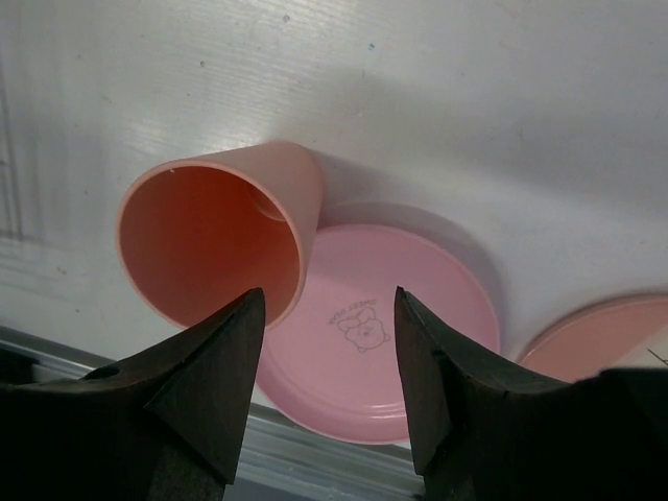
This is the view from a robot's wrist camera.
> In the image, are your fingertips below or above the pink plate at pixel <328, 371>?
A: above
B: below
A
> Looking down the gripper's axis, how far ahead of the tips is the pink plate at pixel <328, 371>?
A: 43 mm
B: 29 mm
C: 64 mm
C
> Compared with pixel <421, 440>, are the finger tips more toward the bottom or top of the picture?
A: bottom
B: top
B
